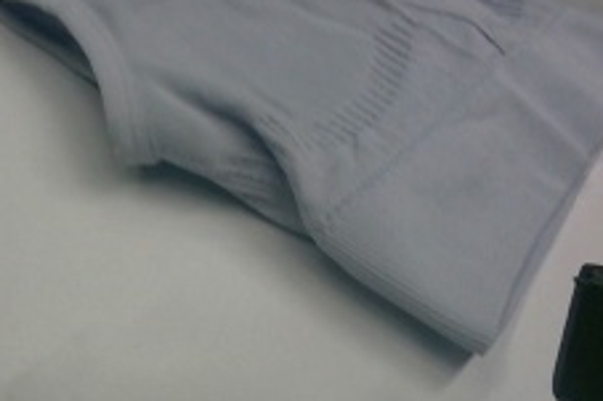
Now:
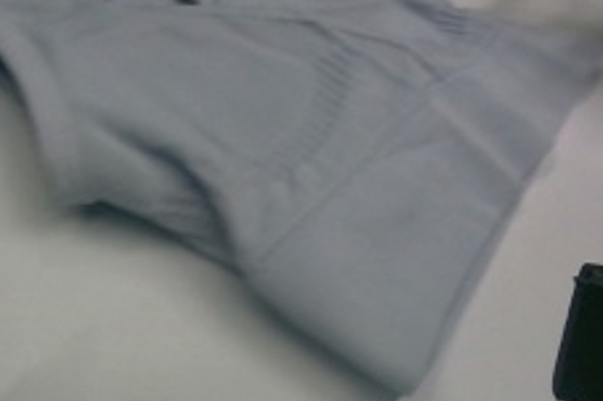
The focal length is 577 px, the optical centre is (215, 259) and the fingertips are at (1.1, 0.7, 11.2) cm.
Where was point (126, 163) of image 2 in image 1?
[190, 122]
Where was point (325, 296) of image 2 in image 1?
[394, 254]
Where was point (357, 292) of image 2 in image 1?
[426, 253]
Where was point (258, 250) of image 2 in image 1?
[325, 208]
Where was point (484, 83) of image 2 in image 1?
[547, 61]
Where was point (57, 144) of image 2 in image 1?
[119, 104]
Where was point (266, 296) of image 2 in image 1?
[333, 253]
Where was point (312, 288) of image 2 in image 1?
[380, 245]
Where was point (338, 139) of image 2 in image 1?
[401, 107]
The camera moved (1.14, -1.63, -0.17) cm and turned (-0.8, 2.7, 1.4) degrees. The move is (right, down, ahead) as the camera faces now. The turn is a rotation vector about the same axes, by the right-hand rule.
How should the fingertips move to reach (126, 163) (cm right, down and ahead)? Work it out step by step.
Same point in image 1: (190, 122)
Lens distortion: small
Corrected for the turn = (190, 122) rotated by (0.8, -2.7, -1.4) degrees = (159, 114)
Shift in y = 114 − 163 = -49 px
Pixels from centre = 114 − 259 = -145 px
Depth = (focal length × move down − pixels from centre × move ahead) ÷ shift = (577 × (-1.63) − (-145) × (-0.17)) ÷ (-49) = (-940.51 − 24.65) ÷ (-49) = -965.16 ÷ (-49) = 19.7 cm
Right of the camera = (x − centre x) × depth ÷ focal length = (126 − 215) × 19.7 ÷ 577 = -3.0 cm
Down from the camera = (y − centre y) × depth ÷ focal length = (163 − 259) × 19.7 ÷ 577 = -3.3 cm
From the fingertips = (right, down, depth) − fingertips = (-3.0, -3.3, 19.7) − (1.1, 0.7, 11.2) = (-4.1, -4.0, 8.5) cm
If I closed now, would that point be between the fingertips? no
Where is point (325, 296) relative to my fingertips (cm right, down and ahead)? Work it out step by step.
Same point in image 1: (394, 254)
Lens distortion: small
Corrected for the turn = (394, 254) rotated by (0.8, -2.7, -1.4) degrees = (364, 242)
Shift in y = 242 − 296 = -54 px
Pixels from centre = 242 − 259 = -17 px
Depth = (focal length × move down − pixels from centre × move ahead) ÷ shift = (577 × (-1.63) − (-17) × (-0.17)) ÷ (-54) = (-940.51 − 2.89) ÷ (-54) = -943.4 ÷ (-54) = 17.5 cm
Right of the camera = (x − centre x) × depth ÷ focal length = (325 − 215) × 17.5 ÷ 577 = 3.3 cm
Down from the camera = (y − centre y) × depth ÷ focal length = (296 − 259) × 17.5 ÷ 577 = 1.1 cm
From the fingertips = (right, down, depth) − fingertips = (3.3, 1.1, 17.5) − (1.1, 0.7, 11.2) = (2.2, 0.4, 6.3) cm
If I closed now, would that point be between the fingertips? no
